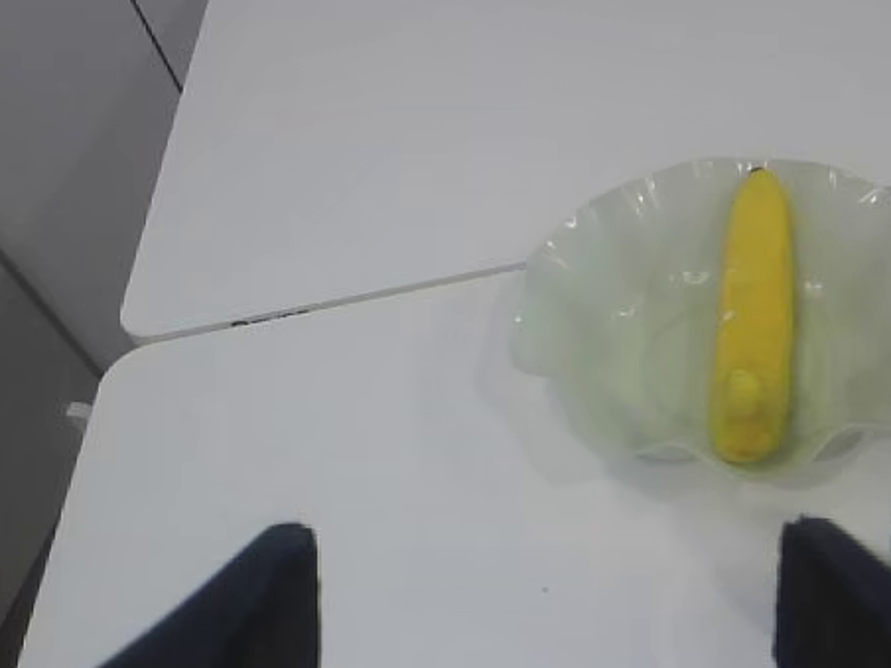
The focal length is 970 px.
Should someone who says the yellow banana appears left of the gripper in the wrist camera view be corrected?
yes
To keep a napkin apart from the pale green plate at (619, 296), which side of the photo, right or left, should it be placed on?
left
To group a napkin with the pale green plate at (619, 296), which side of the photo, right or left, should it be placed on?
right
